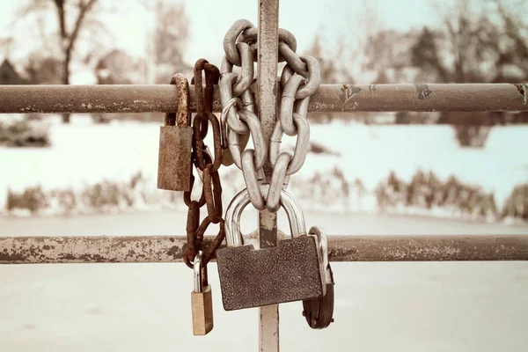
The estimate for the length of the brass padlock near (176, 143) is 9.7 centimetres.
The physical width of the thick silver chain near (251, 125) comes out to 6.9 centimetres.
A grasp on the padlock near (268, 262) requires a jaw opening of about 8.4 centimetres.
